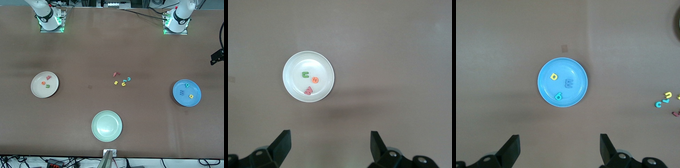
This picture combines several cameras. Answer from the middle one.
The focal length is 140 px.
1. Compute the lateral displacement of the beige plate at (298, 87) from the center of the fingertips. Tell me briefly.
Just about 15.6 centimetres to the left.
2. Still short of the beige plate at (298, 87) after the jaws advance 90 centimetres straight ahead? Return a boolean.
false
